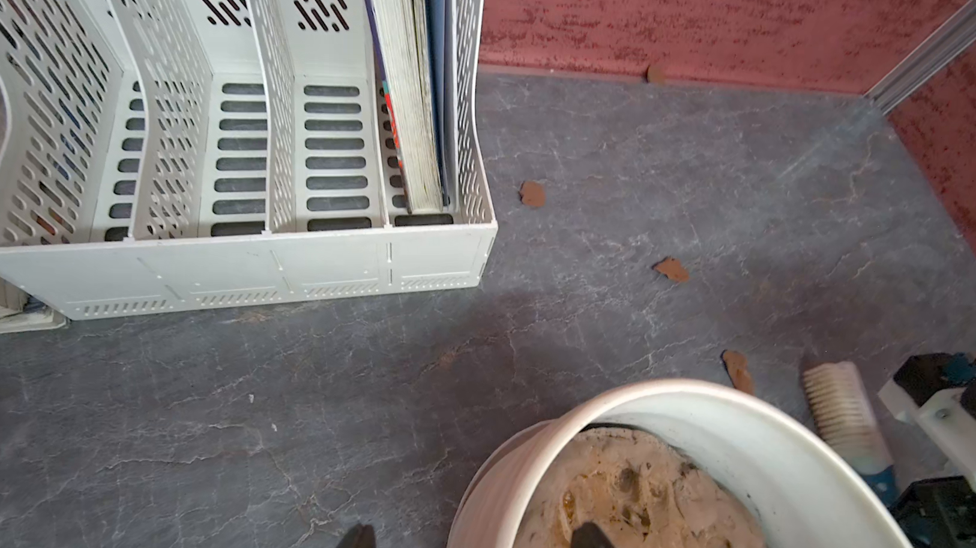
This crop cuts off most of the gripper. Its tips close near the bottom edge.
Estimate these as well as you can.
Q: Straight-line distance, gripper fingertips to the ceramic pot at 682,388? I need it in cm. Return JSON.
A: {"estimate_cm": 13.8}
